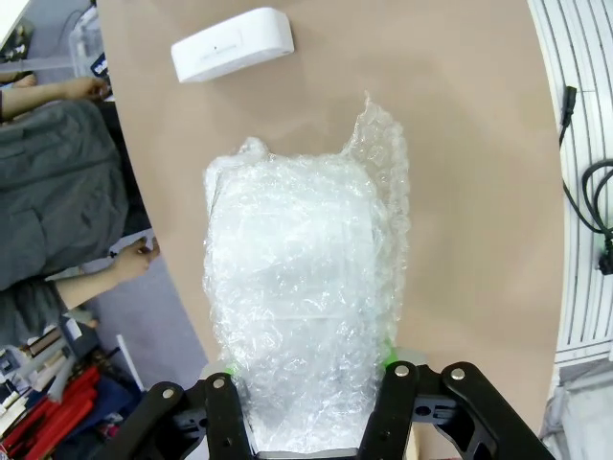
Prompt: For pixel x=312, y=27 and pixel x=206, y=398, whose distance to the camera is larger?
(A) pixel x=312, y=27
(B) pixel x=206, y=398
Response: (A)

Prompt: How far from the camera would you say pixel x=296, y=87 is?
(A) 39.2 cm
(B) 21.6 cm
Response: (A)

Prompt: what depth is pixel x=359, y=324 at
(A) 4.9 cm
(B) 19.1 cm
(C) 2.5 cm
(D) 9.7 cm
Response: (D)

Prompt: Which one's nearer, pixel x=296, y=419 or pixel x=127, y=308?
(A) pixel x=296, y=419
(B) pixel x=127, y=308
Response: (A)

Prompt: Please estimate how far pixel x=312, y=27 lies from pixel x=296, y=419.
(A) 20.0 cm
(B) 55.9 cm
(C) 39.7 cm
(D) 28.1 cm
Response: (C)

Prompt: From the camera, how far is pixel x=98, y=378?
(A) 935.8 cm
(B) 1859.8 cm
(C) 237.0 cm
(D) 470.9 cm
Response: (C)

